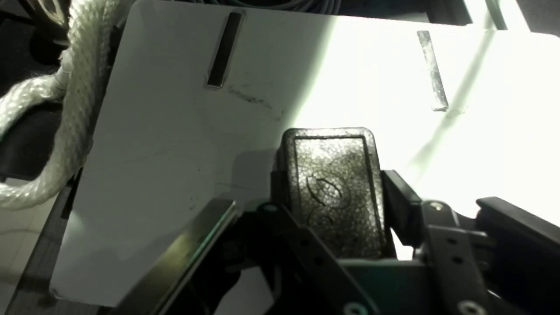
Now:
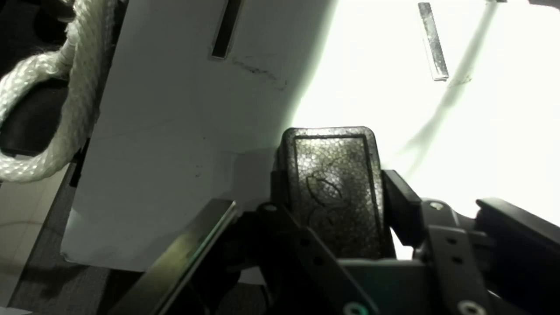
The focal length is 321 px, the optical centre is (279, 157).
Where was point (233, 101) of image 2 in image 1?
[228, 131]
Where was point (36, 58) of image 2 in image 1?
[31, 82]
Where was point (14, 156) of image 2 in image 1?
[5, 182]
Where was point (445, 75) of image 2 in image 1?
[445, 105]
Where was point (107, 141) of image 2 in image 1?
[100, 173]
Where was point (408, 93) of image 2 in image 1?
[406, 124]
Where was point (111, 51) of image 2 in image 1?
[106, 77]
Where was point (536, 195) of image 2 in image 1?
hidden
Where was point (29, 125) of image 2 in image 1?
[22, 149]
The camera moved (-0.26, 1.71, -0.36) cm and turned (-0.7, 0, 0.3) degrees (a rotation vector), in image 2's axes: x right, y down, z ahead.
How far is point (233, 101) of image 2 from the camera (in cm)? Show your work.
Match in image 1: (228, 131)
Lens distortion: small
Without the rotation = (228, 131) rotated by (0.7, 0, -0.3) degrees = (228, 127)
Disparity in y = 127 - 101 = 26 px
Pixels from centre = 127 - 157 = -30 px
Depth = (focal length * move down - pixels from centre * move ahead) / disparity = (321 * 1.71 - (-30) * (-0.36)) / 26 = (548.91 - 10.8) / 26 = 538.11 / 26 = 20.7 cm
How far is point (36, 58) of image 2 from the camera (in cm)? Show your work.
Match in image 1: (31, 82)
Lens distortion: small
Without the rotation = (31, 82) rotated by (0.7, 0, -0.3) degrees = (30, 79)
Disparity in y = 79 - 58 = 21 px
Pixels from centre = 79 - 157 = -78 px
Depth = (focal length * move down - pixels from centre * move ahead) / disparity = (321 * 1.71 - (-78) * (-0.36)) / 21 = (548.91 - 28.08) / 21 = 520.83 / 21 = 24.8 cm
